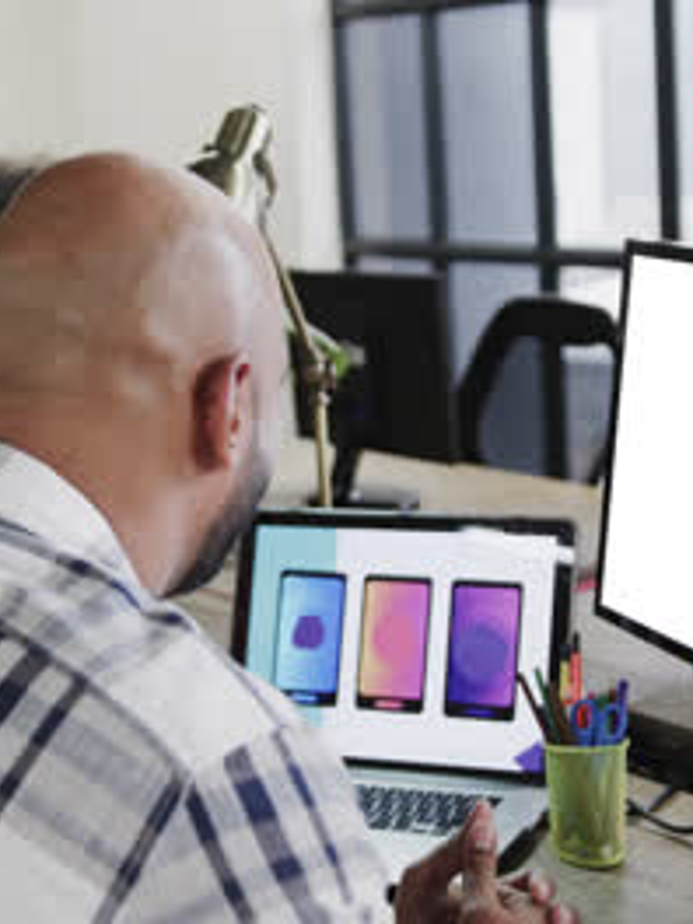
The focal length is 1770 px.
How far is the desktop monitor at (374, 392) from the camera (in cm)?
272.9
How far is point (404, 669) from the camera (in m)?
1.556
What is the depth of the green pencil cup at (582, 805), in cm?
132.2
